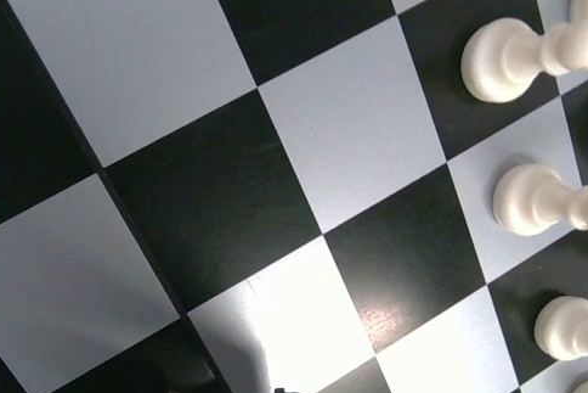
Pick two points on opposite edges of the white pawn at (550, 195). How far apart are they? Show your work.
Real size ≈ 1.2 cm
Edge pixels: (550, 168), (550, 225)
Size in pixels = 225 − 168 = 57 px
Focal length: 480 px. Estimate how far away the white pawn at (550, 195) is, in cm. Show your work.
Distance from the camera = focal length × real size / size in pixels = 480 × 1.2 / 57 = 10.1 cm
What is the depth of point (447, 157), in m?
0.101
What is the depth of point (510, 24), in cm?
9.3
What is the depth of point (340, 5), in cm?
8.8
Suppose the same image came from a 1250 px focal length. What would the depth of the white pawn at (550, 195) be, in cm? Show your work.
Distance from the camera = focal length × real size / size in pixels = 1250 × 1.2 / 57 = 26.3 cm
